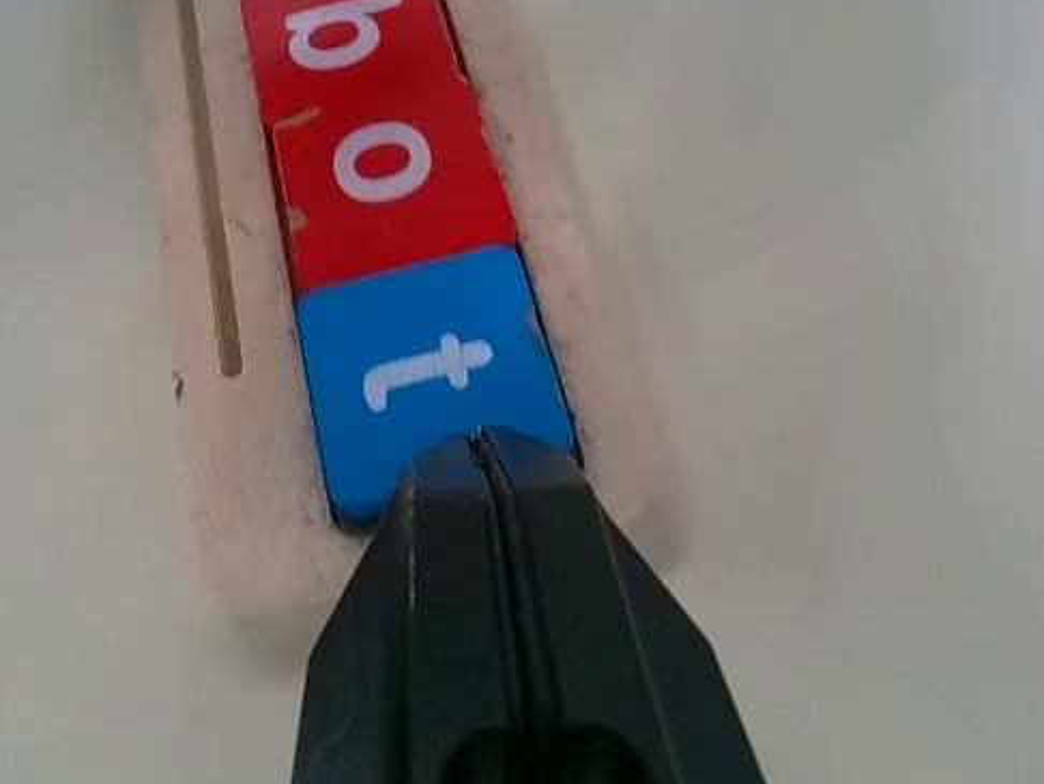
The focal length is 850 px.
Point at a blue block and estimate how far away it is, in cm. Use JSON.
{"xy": [426, 353], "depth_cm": 10.5}
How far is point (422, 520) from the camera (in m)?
0.070
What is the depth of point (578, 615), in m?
0.063
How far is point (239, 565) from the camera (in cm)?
10.3
